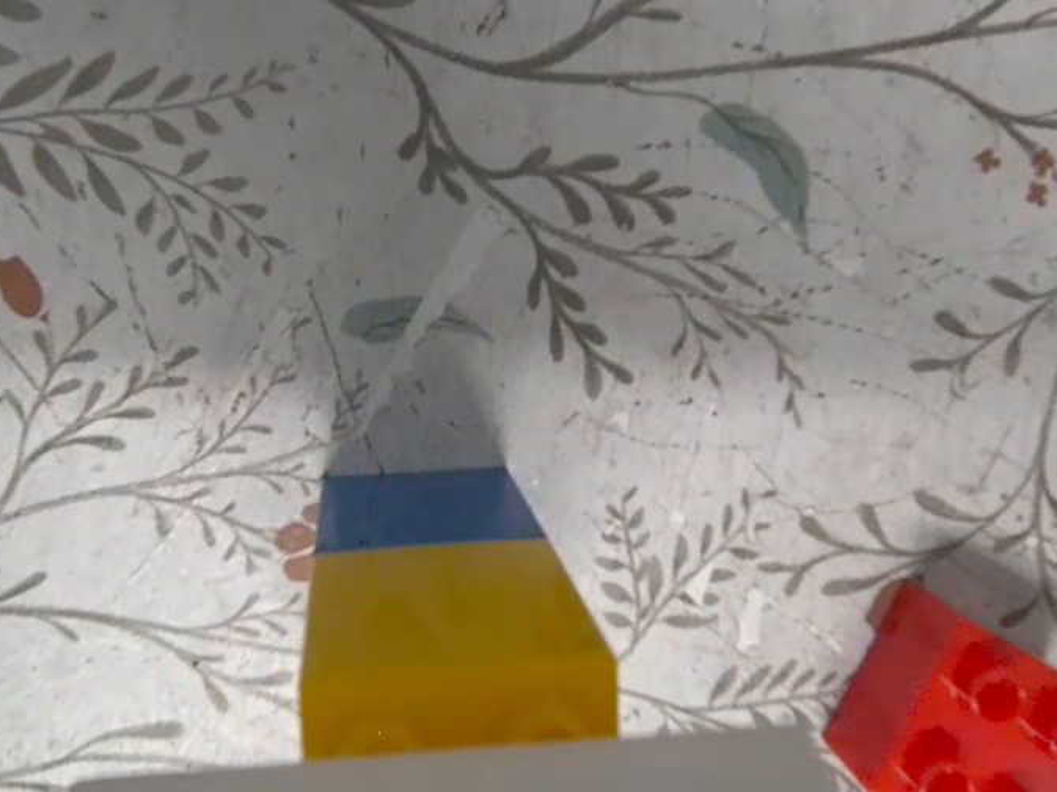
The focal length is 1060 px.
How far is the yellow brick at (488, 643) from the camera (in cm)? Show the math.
Actual size ~ 3.3 cm
Edge pixels: (303, 657), (601, 636)
Apparent size = sqrt((601 - 303)**2 + (657 - 636)**2) = 299 px
Distance = focal length * actual size / apparent size = 1060 * 3.3 / 299 = 11.7 cm
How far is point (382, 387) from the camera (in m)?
0.17
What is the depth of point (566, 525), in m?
0.18
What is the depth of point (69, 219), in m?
0.17
